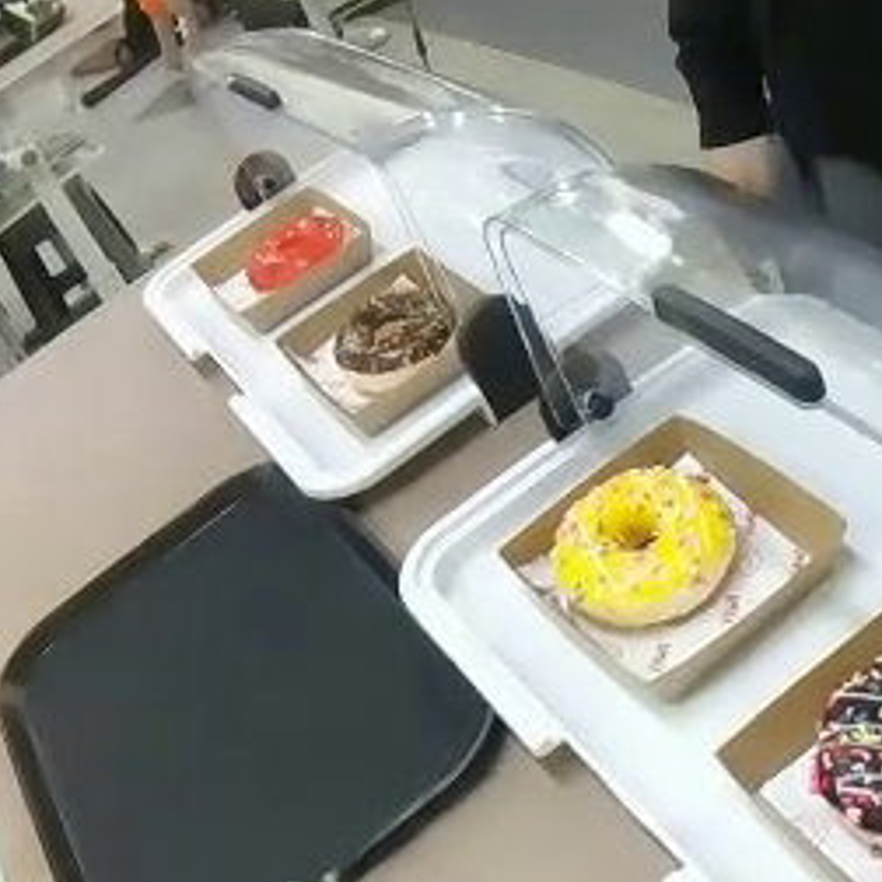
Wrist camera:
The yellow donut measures 87 mm across.
